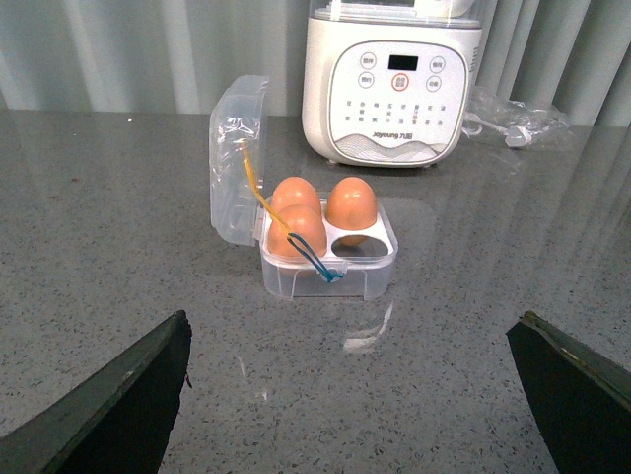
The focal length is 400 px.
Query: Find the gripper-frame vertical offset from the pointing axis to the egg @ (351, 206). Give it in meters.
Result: 0.061 down
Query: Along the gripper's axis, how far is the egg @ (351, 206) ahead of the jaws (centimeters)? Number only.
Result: 20.5
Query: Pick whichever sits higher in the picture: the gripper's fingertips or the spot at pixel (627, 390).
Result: The gripper's fingertips
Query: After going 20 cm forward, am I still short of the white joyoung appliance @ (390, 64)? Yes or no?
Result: Yes
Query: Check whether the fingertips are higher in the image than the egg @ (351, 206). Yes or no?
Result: No
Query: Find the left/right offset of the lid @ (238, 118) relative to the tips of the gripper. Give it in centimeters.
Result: 5.2 left
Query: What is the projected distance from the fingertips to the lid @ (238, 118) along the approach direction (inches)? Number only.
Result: 5.9
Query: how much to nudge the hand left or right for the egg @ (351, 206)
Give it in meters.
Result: 0.020 right
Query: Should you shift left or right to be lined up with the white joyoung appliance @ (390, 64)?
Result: right
